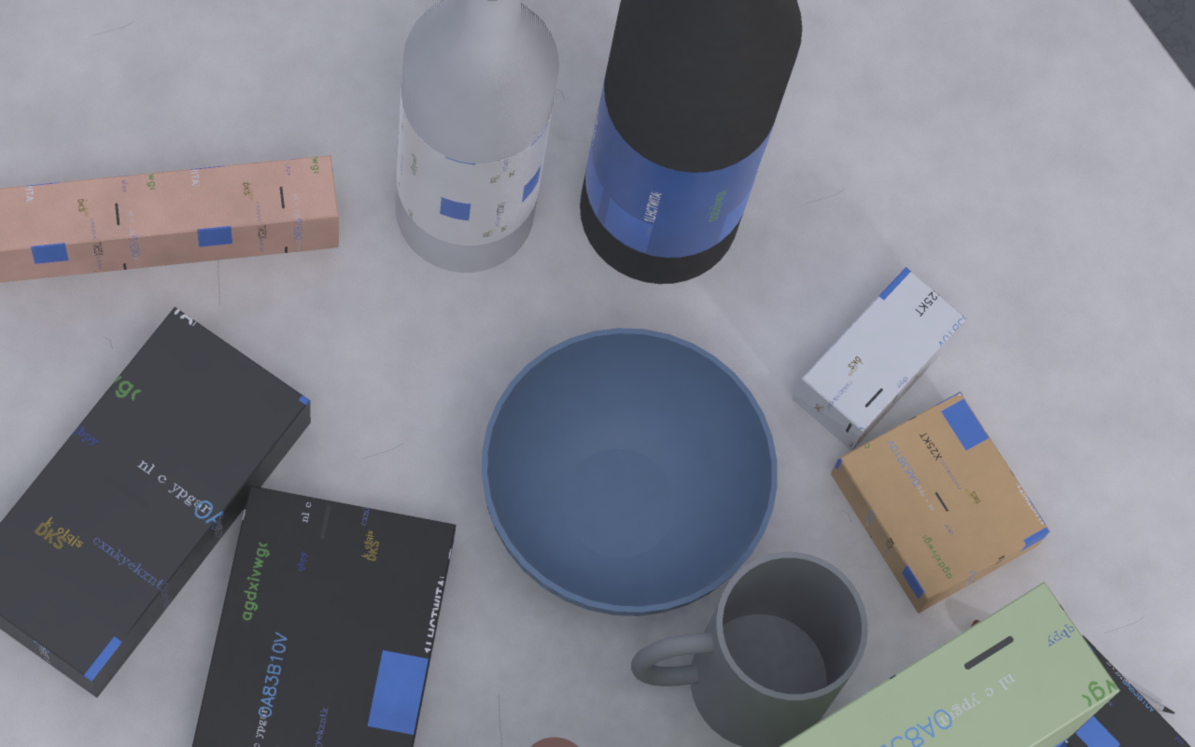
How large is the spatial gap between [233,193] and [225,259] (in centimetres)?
4.9

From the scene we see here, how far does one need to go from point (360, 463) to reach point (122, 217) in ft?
0.59

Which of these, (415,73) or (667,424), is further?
(667,424)

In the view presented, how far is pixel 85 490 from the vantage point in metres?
1.52

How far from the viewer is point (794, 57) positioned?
141.8 centimetres

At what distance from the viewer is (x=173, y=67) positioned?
1.64 m

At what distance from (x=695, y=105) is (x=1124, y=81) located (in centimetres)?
38.1

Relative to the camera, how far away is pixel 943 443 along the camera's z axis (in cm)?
158.0

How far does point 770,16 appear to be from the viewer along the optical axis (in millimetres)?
1390

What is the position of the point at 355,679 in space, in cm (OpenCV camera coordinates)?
(-12.2, 15.4, 151.0)

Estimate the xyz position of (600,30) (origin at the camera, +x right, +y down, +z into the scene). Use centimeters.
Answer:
(0.2, -19.1, 167.4)

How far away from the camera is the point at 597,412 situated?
158.6 cm

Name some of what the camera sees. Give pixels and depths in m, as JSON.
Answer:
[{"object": "box", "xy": [878, 359], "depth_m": 1.585}, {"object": "bowl", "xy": [628, 472], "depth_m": 1.586}]

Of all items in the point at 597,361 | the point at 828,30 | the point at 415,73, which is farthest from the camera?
the point at 828,30

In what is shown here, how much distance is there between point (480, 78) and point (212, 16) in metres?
0.29

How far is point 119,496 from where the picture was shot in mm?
1522

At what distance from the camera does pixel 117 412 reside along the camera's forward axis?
153.7 cm
